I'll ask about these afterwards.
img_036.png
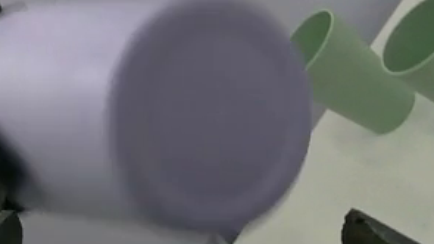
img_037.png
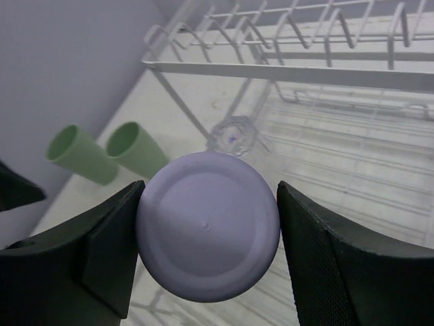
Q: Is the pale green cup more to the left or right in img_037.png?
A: left
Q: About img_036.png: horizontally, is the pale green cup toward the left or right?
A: right
